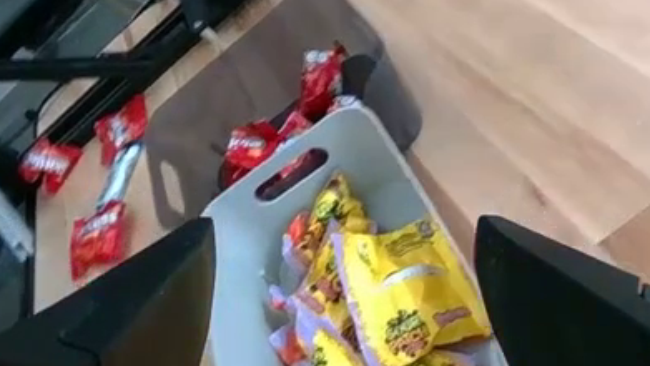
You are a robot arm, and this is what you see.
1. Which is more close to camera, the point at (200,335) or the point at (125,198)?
the point at (200,335)
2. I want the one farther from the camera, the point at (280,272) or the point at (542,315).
the point at (280,272)
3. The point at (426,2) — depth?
45.3 cm
